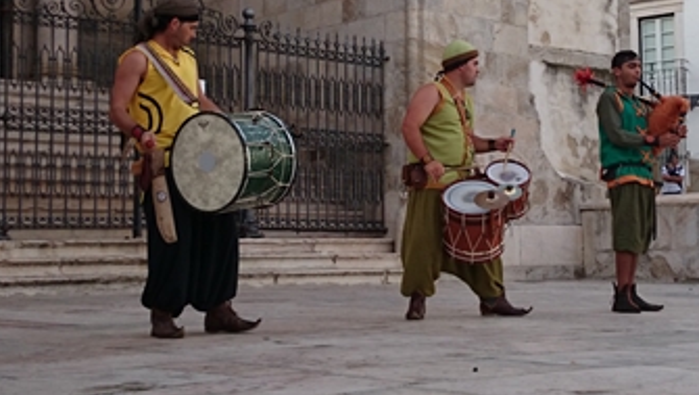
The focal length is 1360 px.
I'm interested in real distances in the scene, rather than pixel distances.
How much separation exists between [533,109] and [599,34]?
3939 mm

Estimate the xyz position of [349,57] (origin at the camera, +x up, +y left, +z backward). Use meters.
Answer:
(1.31, 0.00, -12.78)

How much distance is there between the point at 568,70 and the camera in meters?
16.5

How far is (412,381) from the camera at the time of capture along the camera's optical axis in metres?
4.43

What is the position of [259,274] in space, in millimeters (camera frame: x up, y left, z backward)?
(-625, 727, -11247)

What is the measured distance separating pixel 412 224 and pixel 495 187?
1.71 feet

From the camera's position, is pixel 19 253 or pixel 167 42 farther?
pixel 19 253

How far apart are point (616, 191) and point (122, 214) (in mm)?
5008

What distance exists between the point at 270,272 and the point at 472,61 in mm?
4220

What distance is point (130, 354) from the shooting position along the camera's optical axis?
549 centimetres

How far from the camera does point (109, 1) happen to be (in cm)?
1271

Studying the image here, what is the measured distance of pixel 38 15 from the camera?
36.0 feet

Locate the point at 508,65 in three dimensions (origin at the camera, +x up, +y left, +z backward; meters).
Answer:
(1.32, -1.60, -13.65)

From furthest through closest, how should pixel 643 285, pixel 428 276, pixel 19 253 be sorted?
pixel 643 285 → pixel 19 253 → pixel 428 276

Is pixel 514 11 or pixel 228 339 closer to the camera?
pixel 228 339

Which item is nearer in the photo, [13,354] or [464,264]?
[13,354]

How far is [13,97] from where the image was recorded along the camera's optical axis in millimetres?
12330

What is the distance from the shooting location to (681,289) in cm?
1171

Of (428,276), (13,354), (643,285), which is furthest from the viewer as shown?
(643,285)

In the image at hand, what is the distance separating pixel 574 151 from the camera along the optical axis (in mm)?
16216

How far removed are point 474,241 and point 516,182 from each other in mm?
405

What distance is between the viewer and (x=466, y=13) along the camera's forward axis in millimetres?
13245

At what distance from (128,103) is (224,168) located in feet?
2.04
